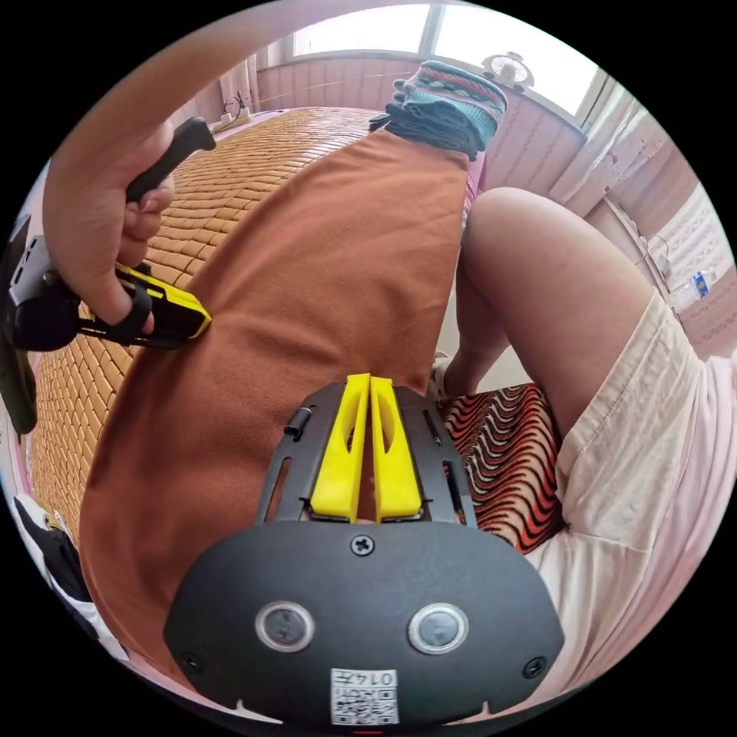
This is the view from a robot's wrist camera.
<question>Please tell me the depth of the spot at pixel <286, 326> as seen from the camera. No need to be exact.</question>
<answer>~16 cm</answer>
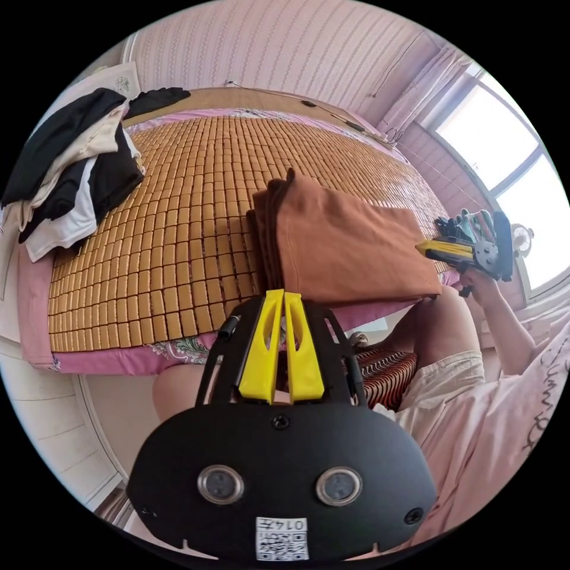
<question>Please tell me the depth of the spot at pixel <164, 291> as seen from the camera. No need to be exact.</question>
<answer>~26 cm</answer>
